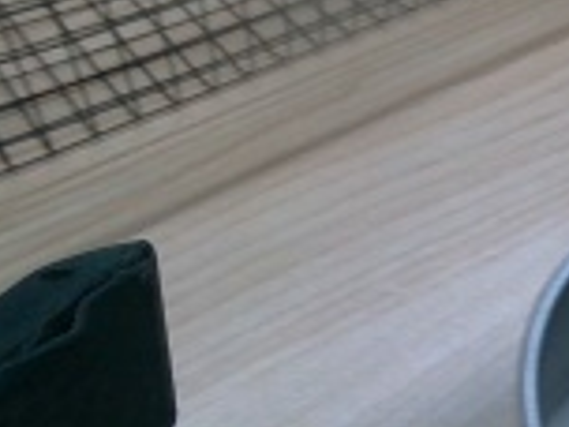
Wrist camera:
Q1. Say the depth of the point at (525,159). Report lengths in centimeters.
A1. ~24.6 centimeters

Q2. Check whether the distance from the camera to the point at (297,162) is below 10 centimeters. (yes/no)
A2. no

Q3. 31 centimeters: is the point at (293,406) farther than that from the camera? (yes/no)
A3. no

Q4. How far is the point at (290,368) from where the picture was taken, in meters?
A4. ~0.209 meters

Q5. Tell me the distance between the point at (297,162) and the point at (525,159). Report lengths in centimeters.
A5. ~7.1 centimeters

